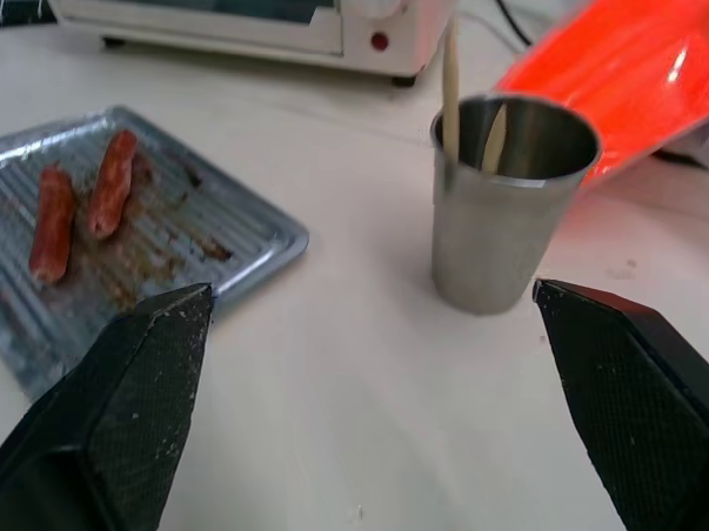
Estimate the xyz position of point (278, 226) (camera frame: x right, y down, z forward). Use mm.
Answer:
(-45, -23, 274)

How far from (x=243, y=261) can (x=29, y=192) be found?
167 millimetres

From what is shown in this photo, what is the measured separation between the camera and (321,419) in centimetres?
19.8

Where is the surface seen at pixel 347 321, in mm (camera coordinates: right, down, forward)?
(-4, 28, 234)

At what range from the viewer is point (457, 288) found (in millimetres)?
226

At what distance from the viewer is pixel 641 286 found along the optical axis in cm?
24.7

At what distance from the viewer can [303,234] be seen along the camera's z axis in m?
0.266

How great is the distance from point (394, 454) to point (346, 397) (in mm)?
32

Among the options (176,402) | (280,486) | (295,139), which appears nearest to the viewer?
(176,402)

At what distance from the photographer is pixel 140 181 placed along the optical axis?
30.6 cm

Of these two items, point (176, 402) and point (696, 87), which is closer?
point (176, 402)

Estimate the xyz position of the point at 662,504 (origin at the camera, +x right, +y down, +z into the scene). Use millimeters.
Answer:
(43, 33, 64)

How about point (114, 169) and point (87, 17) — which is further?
point (87, 17)

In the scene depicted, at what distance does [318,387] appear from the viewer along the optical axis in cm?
20.9

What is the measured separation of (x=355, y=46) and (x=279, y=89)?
94 mm

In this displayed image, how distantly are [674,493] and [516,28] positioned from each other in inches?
18.74

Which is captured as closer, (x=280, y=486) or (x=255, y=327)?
(x=280, y=486)

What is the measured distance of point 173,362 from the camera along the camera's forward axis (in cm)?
8.0

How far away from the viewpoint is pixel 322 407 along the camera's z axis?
0.202 metres

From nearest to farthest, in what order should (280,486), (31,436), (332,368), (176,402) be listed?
(31,436) → (176,402) → (280,486) → (332,368)

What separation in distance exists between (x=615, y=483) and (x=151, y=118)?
400 mm

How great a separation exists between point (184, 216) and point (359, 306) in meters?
0.125

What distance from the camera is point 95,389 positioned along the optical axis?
62 mm
